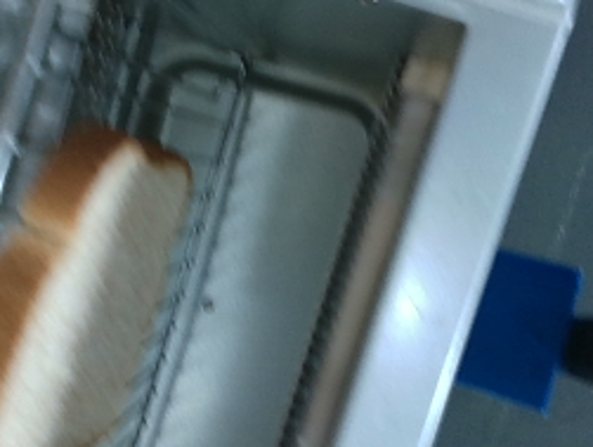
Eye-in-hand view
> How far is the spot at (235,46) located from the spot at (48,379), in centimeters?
Roughly 20.5 cm
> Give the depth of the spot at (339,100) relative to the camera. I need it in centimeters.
Roughly 37.8 cm
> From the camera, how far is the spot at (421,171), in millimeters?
Roughly 168 mm
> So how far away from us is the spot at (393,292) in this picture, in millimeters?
Roughly 169 mm
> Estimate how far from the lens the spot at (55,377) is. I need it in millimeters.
Roughly 187 mm
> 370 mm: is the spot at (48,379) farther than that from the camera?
No
